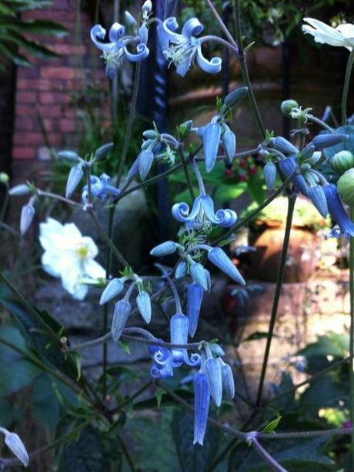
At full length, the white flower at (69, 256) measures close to 6.0 centimetres.
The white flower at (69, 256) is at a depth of 71.1 centimetres.
